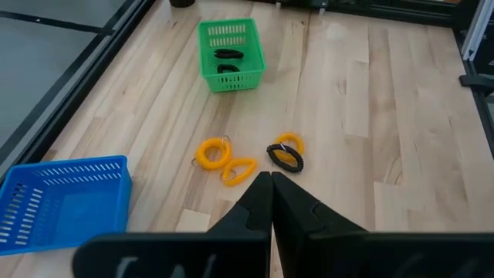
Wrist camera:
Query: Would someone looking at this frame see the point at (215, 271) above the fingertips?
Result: No
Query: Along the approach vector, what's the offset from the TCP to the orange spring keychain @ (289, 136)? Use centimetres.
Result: 30.3 centimetres
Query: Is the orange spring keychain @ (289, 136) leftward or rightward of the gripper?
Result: Right
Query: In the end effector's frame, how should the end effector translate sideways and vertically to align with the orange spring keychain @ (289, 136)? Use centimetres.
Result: Right by 5.6 centimetres, then down by 8.1 centimetres
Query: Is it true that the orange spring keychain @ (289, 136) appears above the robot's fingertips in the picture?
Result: Yes
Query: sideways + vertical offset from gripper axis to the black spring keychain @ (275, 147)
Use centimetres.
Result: Right by 3.0 centimetres, then down by 8.9 centimetres
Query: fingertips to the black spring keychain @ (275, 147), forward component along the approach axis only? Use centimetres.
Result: 27.5 centimetres
